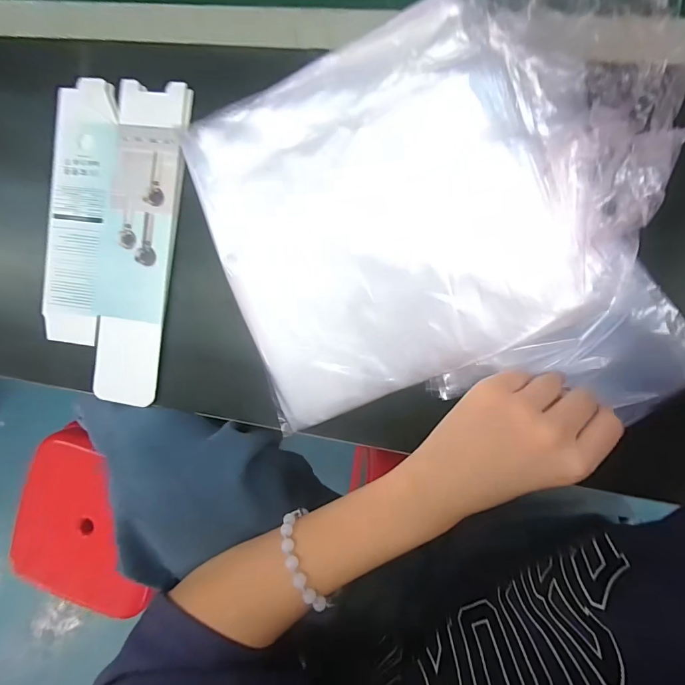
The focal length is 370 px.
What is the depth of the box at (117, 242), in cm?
32.2
